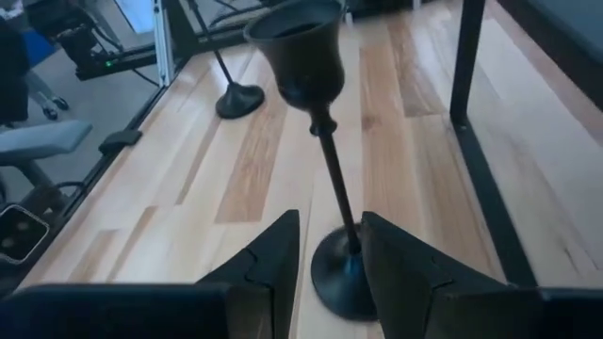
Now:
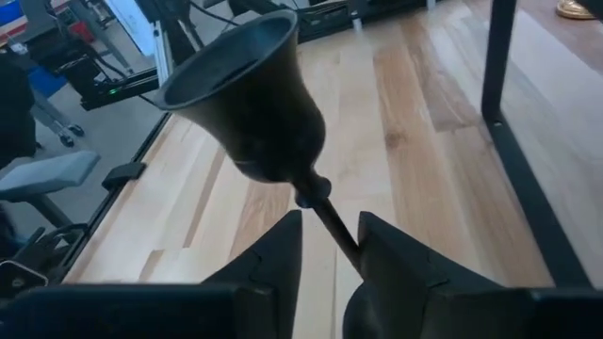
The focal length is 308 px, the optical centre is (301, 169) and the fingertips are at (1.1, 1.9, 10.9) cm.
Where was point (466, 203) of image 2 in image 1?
[423, 178]
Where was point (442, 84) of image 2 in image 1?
[416, 77]
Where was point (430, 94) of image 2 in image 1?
[405, 85]
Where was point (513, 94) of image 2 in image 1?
[474, 91]
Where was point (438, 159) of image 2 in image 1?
[404, 140]
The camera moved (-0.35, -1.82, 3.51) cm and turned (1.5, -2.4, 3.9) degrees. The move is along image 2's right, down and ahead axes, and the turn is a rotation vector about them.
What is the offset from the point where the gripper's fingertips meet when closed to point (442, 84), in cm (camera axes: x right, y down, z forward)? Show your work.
Match in image 1: (416, 77)
Lens distortion: small
Without the rotation = (416, 77) rotated by (-1.5, 2.4, -3.9) degrees = (424, 76)
Shift in x = 424 − 442 = -18 px
Pixels from centre = 424 − 301 = 123 px
Depth = (focal length × move right − pixels from centre × move ahead) / shift = (308 × (-0.35) − 123 × 3.51) / (-18) = (-107.8 − 431.73) / (-18) = -539.53 / (-18) = 30.0 cm
Right of the camera = (x − centre x) × depth / focal length = (442 − 301) × 30.0 / 308 = 13.7 cm
Down from the camera = (y − centre y) × depth / focal length = (84 − 169) × 30.0 / 308 = -8.3 cm
From the fingertips = (right, down, depth) − fingertips = (13.7, -8.3, 30.0) − (1.1, 1.9, 10.9) = (12.6, -10.2, 19.1) cm
Between the fingers? no
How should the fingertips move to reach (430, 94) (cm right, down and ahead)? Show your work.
Match in image 1: (405, 85)
Lens distortion: small
Without the rotation = (405, 85) rotated by (-1.5, 2.4, -3.9) degrees = (413, 85)
Shift in x = 413 − 430 = -17 px
Pixels from centre = 413 − 301 = 112 px
Depth = (focal length × move right − pixels from centre × move ahead) / shift = (308 × (-0.35) − 112 × 3.51) / (-17) = (-107.8 − 393.12) / (-17) = -500.92 / (-17) = 29.5 cm
Right of the camera = (x − centre x) × depth / focal length = (430 − 301) × 29.5 / 308 = 12.4 cm
Down from the camera = (y − centre y) × depth / focal length = (94 − 169) × 29.5 / 308 = -7.2 cm
From the fingertips = (right, down, depth) − fingertips = (12.4, -7.2, 29.5) − (1.1, 1.9, 10.9) = (11.3, -9.1, 18.6) cm
Between the fingers? no
